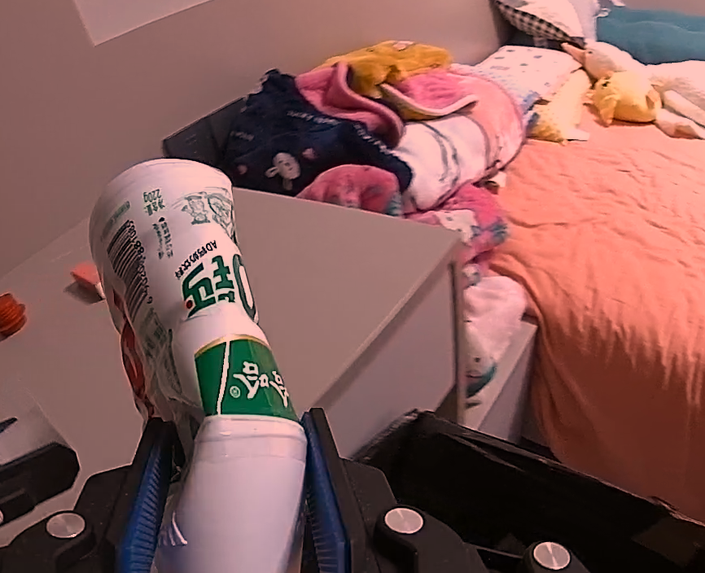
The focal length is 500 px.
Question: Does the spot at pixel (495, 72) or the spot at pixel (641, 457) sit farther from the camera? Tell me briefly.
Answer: the spot at pixel (495, 72)

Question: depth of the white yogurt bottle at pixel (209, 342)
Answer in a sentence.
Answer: The depth is 10.6 centimetres.

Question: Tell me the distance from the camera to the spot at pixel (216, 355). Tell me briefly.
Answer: Roughly 10.5 centimetres from the viewpoint.

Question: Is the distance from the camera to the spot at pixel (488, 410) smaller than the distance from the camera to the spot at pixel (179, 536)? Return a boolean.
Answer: False

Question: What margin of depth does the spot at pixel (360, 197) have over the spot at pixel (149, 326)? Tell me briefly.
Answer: Looks like 50.1 centimetres.

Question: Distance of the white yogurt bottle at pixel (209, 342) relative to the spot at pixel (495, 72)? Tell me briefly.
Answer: Approximately 145.9 centimetres.

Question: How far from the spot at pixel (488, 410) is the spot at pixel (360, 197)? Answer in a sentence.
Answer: That's roughly 33.7 centimetres.

